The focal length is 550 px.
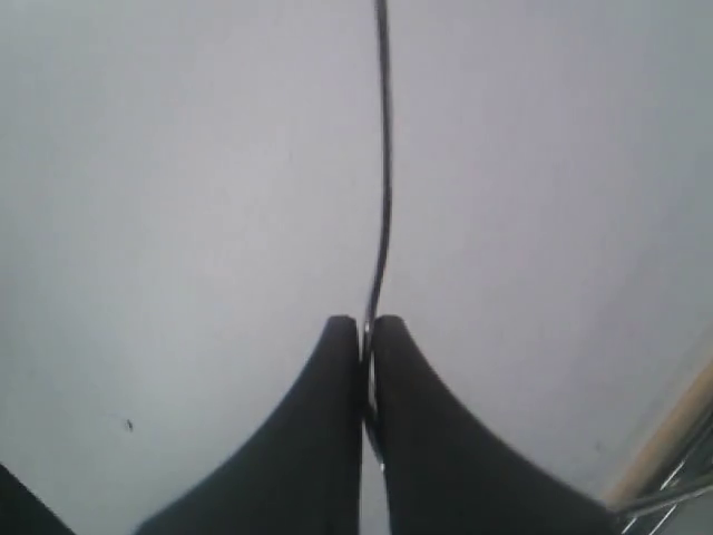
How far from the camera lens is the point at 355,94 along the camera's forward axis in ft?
0.73

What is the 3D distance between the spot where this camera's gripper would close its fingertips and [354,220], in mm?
115

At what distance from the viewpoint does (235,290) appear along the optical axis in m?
0.25

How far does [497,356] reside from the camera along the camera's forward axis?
21.4cm

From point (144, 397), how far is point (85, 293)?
5.9cm

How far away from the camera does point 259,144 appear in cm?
23.8

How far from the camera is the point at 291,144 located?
233 mm

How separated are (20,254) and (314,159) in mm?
170

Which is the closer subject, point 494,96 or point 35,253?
point 494,96

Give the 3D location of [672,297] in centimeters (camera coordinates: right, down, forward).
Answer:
(11.0, 1.8, 19.2)

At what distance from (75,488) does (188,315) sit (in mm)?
115

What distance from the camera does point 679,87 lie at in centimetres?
18.6

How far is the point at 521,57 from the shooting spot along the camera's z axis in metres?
0.20

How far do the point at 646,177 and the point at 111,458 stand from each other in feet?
0.88

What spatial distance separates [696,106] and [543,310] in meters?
0.09

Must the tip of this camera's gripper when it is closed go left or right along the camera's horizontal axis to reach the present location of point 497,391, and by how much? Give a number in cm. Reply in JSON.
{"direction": "right", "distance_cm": 5.6}

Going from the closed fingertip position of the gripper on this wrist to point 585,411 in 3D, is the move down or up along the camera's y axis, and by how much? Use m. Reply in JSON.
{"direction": "down", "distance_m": 0.030}

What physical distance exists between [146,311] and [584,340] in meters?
0.19

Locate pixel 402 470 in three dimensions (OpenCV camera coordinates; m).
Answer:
(0.006, 0.030, 0.073)

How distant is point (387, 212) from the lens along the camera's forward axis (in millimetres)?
222

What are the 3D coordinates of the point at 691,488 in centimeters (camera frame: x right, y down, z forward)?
(11.8, 8.6, 19.4)

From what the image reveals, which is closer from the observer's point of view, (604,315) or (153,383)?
(604,315)

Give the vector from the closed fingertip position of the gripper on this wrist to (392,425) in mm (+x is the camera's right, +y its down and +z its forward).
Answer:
(6, -4, -36)

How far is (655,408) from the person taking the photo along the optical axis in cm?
19.8

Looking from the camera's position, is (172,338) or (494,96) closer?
(494,96)
